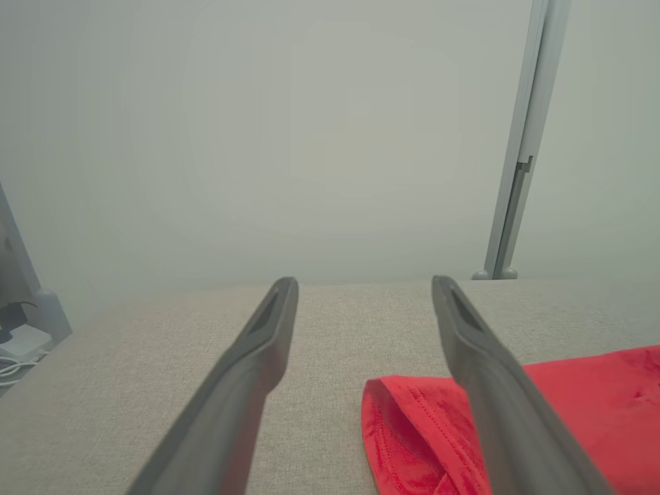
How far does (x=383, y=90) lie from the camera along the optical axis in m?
0.619

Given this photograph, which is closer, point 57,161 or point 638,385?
point 638,385

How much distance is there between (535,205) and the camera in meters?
0.713

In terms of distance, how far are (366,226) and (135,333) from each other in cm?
46.0

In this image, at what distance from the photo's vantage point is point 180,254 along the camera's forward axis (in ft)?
2.405

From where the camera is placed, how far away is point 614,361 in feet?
0.886

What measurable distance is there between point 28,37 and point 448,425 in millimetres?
802

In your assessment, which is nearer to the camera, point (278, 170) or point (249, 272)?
point (278, 170)

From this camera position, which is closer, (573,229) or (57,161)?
(57,161)

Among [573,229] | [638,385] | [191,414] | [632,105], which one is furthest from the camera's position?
[573,229]

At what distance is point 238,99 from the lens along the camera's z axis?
24.48 inches

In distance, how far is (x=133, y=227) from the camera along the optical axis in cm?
70.7

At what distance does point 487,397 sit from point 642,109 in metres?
0.890

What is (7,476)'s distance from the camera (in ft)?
0.772

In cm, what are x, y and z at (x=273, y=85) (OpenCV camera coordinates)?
(-9.8, -28.3, 61.4)

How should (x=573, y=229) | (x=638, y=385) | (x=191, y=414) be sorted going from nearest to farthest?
(x=191, y=414), (x=638, y=385), (x=573, y=229)

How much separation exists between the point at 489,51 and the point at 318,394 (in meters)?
0.647

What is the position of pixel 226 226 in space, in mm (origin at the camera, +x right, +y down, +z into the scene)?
(-207, -41, 712)

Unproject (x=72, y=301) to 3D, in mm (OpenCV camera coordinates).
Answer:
(-551, 117, 769)

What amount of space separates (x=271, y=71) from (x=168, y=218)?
34.3cm

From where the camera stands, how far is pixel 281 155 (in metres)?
0.660

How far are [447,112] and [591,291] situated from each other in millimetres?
406

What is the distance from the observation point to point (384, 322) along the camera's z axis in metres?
0.371
